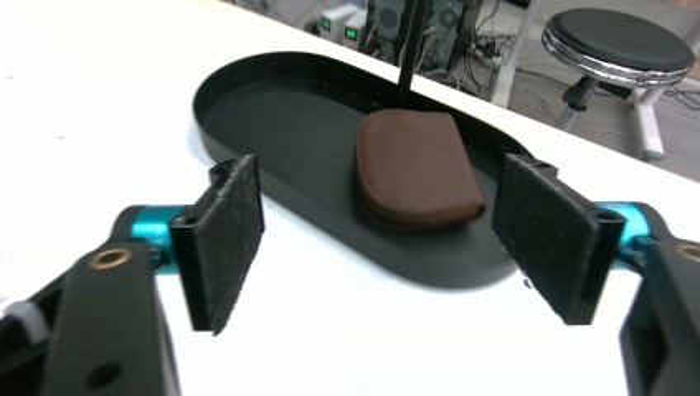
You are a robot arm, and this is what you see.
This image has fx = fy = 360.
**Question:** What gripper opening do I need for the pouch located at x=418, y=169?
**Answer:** Roughly 8.5 centimeters.

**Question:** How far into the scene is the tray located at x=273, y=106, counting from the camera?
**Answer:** The depth is 34.2 centimeters.

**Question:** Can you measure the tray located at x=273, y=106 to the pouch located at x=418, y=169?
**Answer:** Around 16.5 centimeters, point to point.

